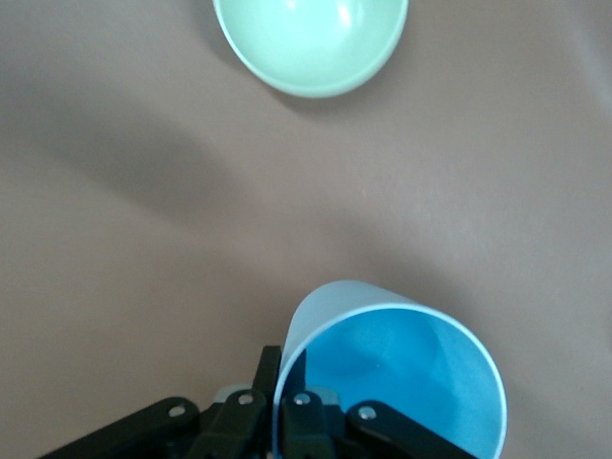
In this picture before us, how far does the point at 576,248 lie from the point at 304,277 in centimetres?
28.8

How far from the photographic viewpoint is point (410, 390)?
18.3 cm

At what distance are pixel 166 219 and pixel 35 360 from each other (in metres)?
0.195

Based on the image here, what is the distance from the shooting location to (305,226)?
14.58 inches

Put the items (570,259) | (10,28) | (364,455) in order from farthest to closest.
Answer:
1. (570,259)
2. (10,28)
3. (364,455)

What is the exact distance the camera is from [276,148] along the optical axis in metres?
0.348

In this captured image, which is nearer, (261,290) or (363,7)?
(363,7)

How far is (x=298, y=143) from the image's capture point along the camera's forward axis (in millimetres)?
348

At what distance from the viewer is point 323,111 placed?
344mm

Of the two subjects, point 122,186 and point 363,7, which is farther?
point 122,186

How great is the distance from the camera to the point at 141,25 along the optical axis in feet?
1.019

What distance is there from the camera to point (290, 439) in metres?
0.092

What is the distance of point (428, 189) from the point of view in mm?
374

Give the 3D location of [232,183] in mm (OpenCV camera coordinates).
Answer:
(-66, -41, 352)

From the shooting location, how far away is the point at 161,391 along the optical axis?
40.2 centimetres

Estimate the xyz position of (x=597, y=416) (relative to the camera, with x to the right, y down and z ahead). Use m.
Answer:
(0.360, 0.232, 0.476)

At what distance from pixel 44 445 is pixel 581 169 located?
0.616 metres

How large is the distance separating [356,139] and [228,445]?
11.85 inches

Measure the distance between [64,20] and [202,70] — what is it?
0.107 m

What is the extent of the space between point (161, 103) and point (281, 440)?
0.295 metres

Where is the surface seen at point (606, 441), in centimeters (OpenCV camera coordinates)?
(38.0, 26.8, 48.8)

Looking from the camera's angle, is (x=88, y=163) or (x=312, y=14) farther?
(x=88, y=163)

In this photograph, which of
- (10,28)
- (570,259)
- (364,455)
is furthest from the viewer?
(570,259)
